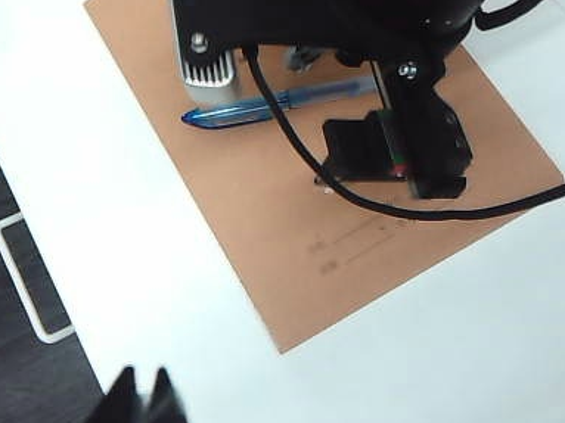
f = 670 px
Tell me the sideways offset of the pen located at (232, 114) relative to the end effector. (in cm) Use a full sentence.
Lining my fingers up with the pen located at (232, 114) takes a sideways move of 2.1 cm right.

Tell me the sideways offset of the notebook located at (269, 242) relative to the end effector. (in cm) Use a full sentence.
Lining my fingers up with the notebook located at (269, 242) takes a sideways move of 4.3 cm right.

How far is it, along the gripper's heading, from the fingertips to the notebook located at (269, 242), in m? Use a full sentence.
The along-axis distance from the fingertips to the notebook located at (269, 242) works out to 0.244 m.

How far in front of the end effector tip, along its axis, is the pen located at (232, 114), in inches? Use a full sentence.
The fingertips would draw even with the pen located at (232, 114) after a forward move of 11.4 in.

